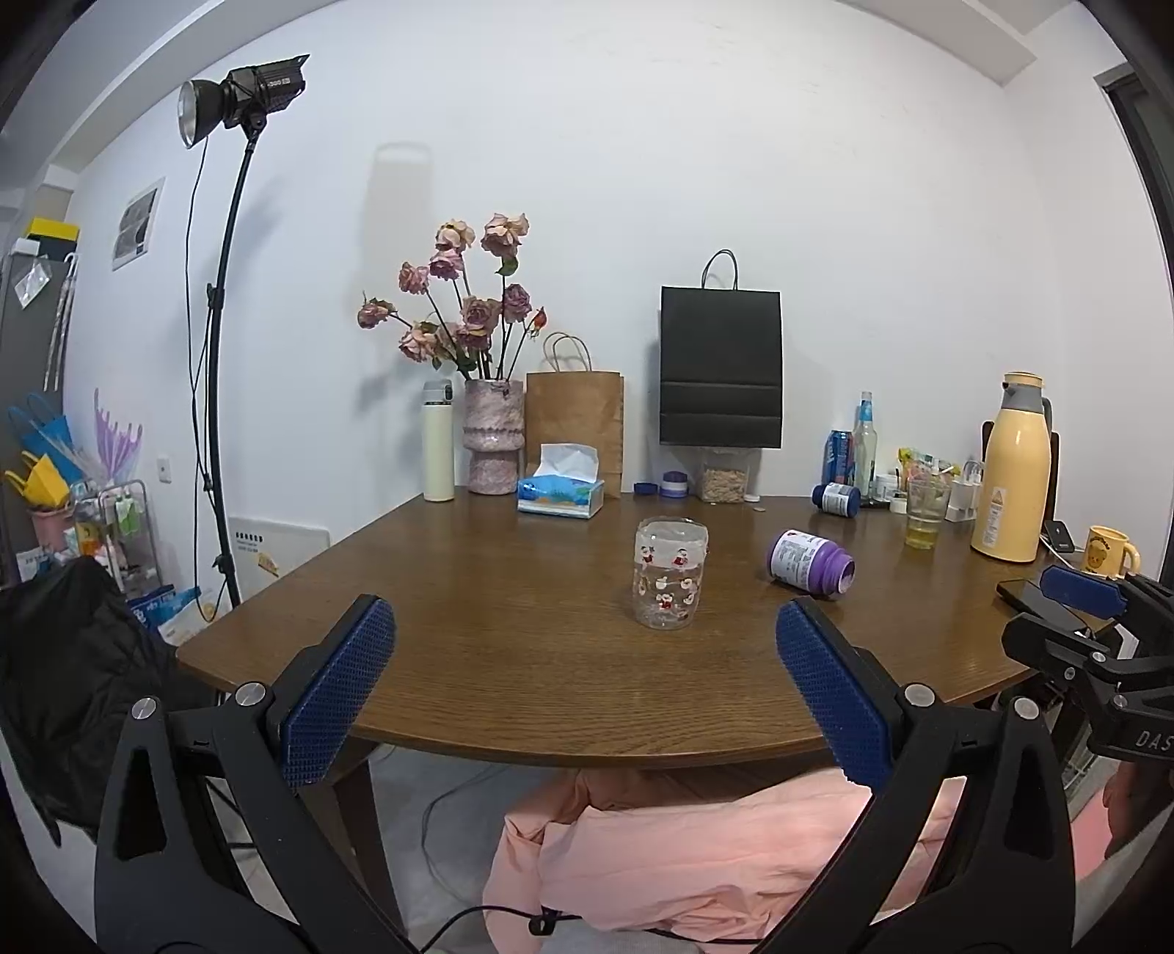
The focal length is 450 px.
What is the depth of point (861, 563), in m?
0.55
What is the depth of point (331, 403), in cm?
101.9
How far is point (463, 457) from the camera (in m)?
0.99
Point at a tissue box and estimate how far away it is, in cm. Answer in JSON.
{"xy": [552, 494], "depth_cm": 76.9}
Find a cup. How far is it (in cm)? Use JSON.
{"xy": [670, 544], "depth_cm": 37.2}
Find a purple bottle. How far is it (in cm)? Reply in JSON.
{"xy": [805, 561], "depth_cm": 44.6}
